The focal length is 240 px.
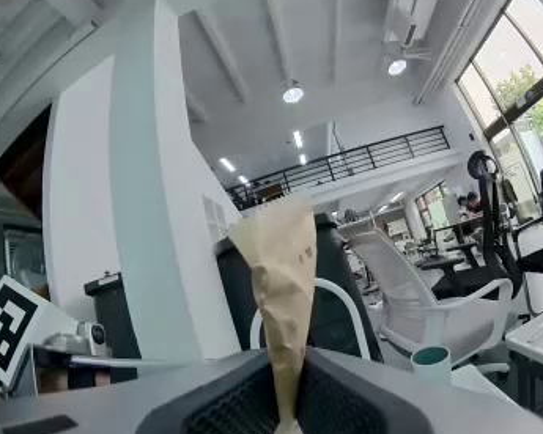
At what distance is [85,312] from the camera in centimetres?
102.7

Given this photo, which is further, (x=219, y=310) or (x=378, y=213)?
(x=378, y=213)

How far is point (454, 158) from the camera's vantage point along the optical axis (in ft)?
16.168

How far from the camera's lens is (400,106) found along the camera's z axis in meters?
5.642

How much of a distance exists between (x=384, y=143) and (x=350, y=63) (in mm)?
2187

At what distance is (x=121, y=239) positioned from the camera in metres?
0.635

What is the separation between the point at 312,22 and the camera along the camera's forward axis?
13.730ft

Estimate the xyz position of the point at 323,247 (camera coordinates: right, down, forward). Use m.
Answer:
(0.200, 0.118, 0.899)

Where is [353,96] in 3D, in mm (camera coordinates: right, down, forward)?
(2121, -3250, 5812)

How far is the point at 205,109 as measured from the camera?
6039 millimetres

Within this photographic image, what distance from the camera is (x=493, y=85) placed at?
329.2 centimetres

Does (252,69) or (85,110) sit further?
(252,69)

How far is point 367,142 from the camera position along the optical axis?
5.734 m

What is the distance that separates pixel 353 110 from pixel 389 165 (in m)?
1.802

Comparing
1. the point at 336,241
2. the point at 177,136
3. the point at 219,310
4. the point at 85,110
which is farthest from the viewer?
the point at 85,110

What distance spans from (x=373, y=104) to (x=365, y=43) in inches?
64.86

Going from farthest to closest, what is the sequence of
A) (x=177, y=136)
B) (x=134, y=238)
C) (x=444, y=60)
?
(x=444, y=60) > (x=177, y=136) > (x=134, y=238)

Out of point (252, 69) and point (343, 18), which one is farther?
point (252, 69)

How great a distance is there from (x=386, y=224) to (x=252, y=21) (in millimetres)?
5701

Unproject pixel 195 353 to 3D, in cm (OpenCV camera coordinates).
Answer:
(-19.8, 34.1, 54.0)

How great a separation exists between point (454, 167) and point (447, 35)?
3.158 meters

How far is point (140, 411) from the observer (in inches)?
2.05

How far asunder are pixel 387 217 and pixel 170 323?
21.243ft
